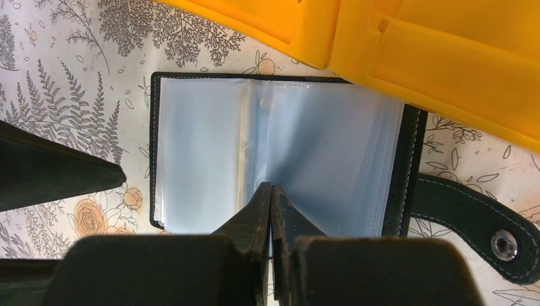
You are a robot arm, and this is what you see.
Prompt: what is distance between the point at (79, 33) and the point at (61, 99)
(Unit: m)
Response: ~0.055 metres

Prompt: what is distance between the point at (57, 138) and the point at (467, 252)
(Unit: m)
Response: ~0.295 metres

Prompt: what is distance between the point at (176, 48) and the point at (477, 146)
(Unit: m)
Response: ~0.172 metres

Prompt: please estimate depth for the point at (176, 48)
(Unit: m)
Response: ~0.173 metres

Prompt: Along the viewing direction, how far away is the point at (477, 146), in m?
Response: ~0.119 metres

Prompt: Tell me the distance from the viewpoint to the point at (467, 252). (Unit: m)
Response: ~0.125 metres

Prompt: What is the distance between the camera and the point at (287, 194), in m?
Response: ~0.147 metres

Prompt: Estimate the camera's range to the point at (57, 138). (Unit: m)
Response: ~0.229 metres

